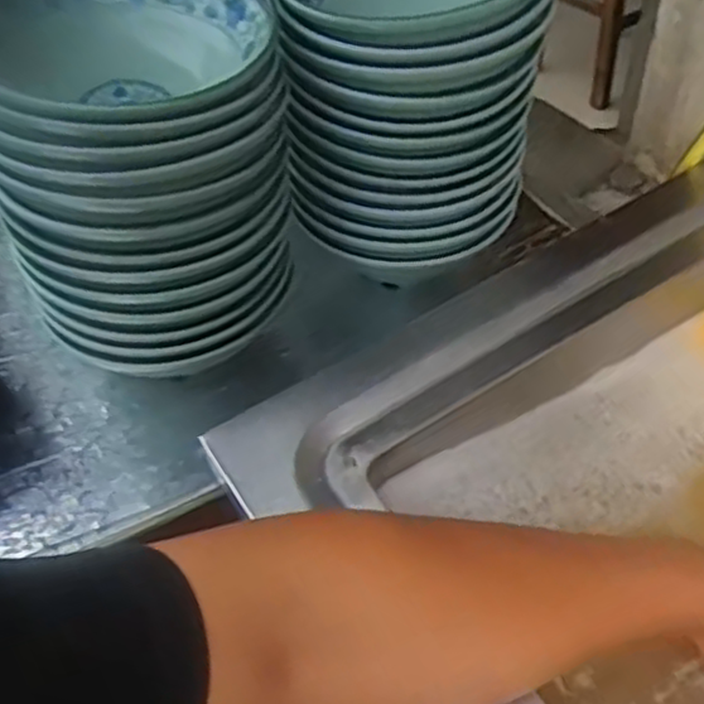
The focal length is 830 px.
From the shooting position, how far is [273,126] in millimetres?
450

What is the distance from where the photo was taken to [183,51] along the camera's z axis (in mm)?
482

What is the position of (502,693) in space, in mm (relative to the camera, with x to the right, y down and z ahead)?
(70, 158, 386)

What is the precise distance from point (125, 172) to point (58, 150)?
3.2 cm

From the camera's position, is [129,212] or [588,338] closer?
[129,212]

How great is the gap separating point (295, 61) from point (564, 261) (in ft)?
0.77

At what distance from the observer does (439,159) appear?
52.4 centimetres

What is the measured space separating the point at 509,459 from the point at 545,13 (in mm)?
281

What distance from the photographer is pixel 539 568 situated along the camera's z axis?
39.7cm

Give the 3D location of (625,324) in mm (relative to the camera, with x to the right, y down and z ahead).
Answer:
(191, -19, 579)

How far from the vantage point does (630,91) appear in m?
1.57

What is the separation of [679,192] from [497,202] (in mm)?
140

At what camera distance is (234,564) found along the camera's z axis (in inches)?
13.07

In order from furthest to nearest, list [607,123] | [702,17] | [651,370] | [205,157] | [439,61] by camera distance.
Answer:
[607,123], [702,17], [651,370], [439,61], [205,157]

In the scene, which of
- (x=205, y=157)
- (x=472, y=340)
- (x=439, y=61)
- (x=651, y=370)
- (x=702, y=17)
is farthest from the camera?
(x=702, y=17)

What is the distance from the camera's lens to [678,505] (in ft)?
1.79

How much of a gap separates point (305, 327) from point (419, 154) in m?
0.18

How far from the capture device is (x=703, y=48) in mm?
1423

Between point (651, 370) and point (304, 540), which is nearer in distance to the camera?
point (304, 540)

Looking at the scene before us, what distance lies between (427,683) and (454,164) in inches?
12.39

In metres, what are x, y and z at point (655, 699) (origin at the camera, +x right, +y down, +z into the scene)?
(0.169, 0.194, 0.465)

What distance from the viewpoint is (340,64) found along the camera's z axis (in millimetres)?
447

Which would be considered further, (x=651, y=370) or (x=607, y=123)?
(x=607, y=123)
